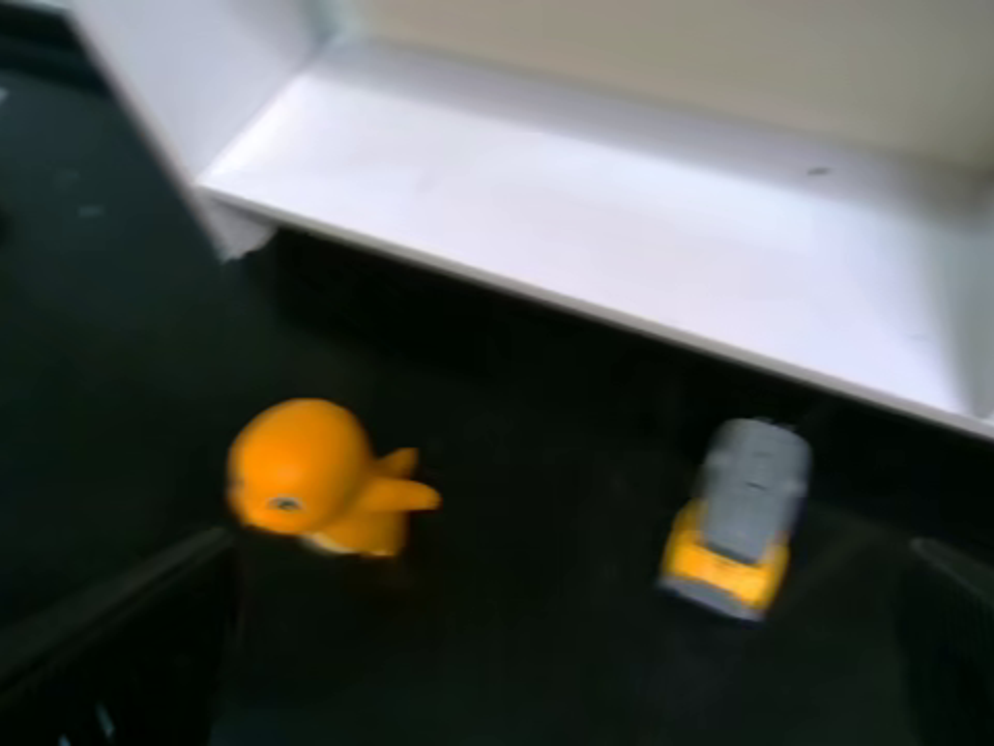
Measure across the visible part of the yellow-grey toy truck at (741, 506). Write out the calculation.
Physical size ≈ 11.0 cm
Endpoints: (708, 607), (770, 423)
Size in pixels = √((770 - 708)² + (607 - 423)²) = 194 px
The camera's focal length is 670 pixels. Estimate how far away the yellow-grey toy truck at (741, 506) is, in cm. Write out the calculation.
Distance = focal length × physical size / size in pixels = 670 × 11.0 / 194 = 38.0 cm
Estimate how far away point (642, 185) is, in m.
0.455
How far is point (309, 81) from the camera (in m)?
0.532
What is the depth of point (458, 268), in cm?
43.5
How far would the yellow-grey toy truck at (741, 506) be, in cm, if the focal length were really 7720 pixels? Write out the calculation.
Distance = focal length × physical size / size in pixels = 7720 × 11.0 / 194 = 437.7 cm
